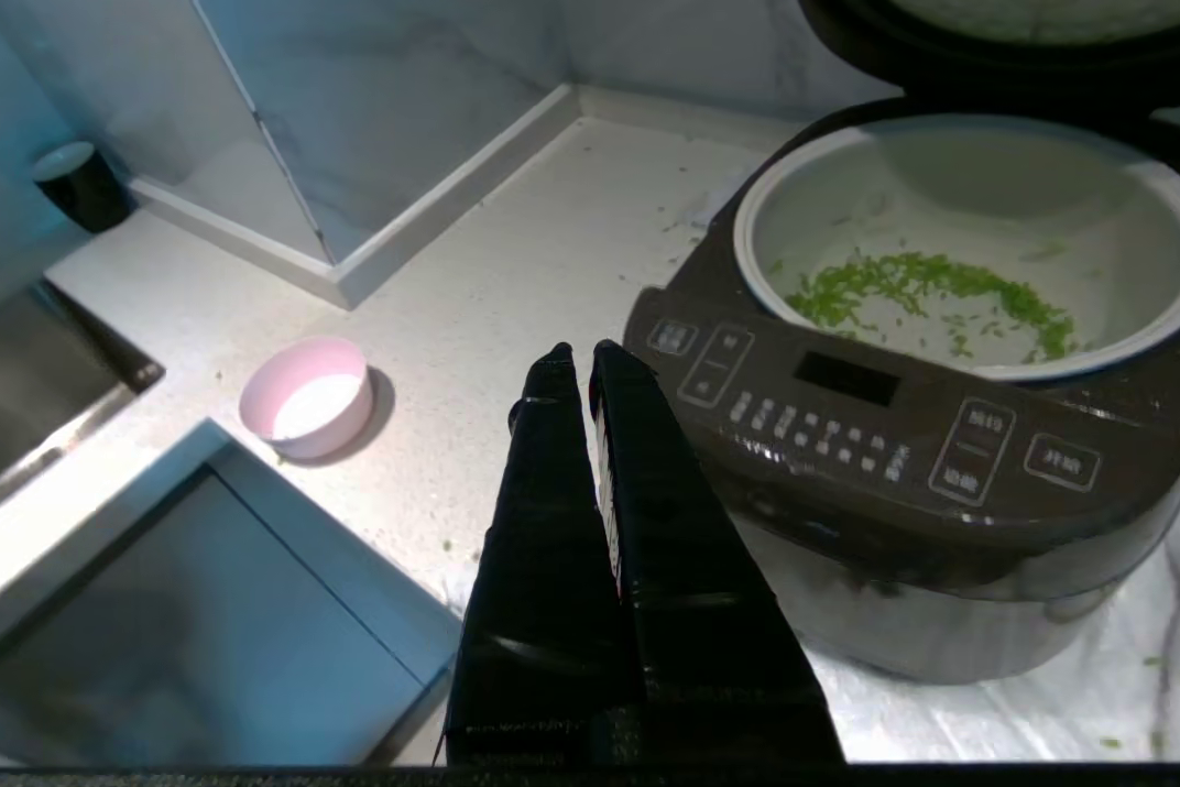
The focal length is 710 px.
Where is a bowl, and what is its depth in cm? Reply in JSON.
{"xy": [308, 394], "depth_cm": 66.6}
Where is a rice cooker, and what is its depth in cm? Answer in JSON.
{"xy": [935, 331], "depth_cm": 47.2}
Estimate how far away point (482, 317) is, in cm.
69.5
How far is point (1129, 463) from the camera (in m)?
0.26
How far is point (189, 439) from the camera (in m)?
0.68
